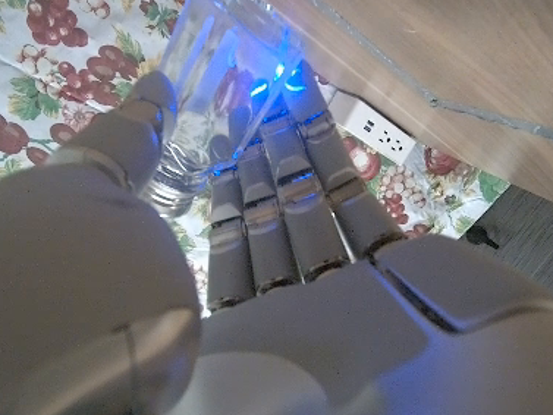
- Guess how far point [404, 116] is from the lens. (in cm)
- About 42.6 cm.
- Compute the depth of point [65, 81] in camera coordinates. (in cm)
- About 41.0 cm.
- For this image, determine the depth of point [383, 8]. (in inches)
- About 6.8 in.
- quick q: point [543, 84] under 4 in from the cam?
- No.
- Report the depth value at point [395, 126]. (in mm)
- About 514 mm.
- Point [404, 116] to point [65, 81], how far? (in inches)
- About 17.1 in.
